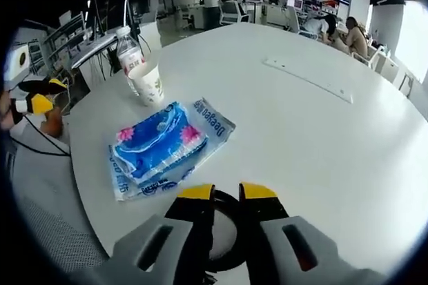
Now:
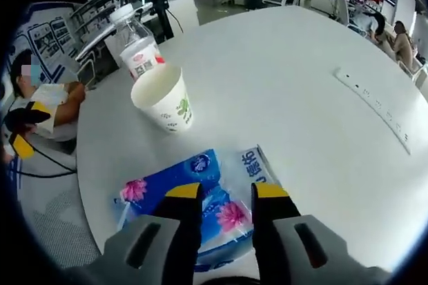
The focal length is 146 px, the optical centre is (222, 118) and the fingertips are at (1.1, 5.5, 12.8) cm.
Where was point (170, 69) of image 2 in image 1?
[151, 62]
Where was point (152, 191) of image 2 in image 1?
[139, 133]
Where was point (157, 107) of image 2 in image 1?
[144, 79]
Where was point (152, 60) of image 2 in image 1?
[139, 60]
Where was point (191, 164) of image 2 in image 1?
[164, 110]
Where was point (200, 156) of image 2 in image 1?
[169, 105]
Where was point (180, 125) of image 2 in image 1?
[156, 96]
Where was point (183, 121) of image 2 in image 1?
[158, 94]
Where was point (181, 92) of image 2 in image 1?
[158, 75]
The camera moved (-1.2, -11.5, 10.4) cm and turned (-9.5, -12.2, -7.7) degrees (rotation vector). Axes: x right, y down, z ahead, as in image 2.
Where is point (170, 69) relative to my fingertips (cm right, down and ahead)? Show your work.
In image 1: (151, 62)
Lens distortion: too large to triangulate
Depth ≈ 16.5 cm
Right of the camera ≈ -6.4 cm
Down from the camera ≈ -6.0 cm
Offset = (right, down, depth) − fingertips = (-6.4, -6.0, 16.5) − (1.1, 5.5, 12.8) = (-7.5, -11.5, 3.7) cm
Between the fingers? no
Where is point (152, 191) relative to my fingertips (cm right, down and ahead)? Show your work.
In image 1: (139, 133)
Lens distortion: too large to triangulate
Depth ≈ 13.7 cm
Right of the camera ≈ -7.9 cm
Down from the camera ≈ 8.3 cm
Offset = (right, down, depth) − fingertips = (-7.9, 8.3, 13.7) − (1.1, 5.5, 12.8) = (-9.0, 2.8, 0.9) cm
Between the fingers? no
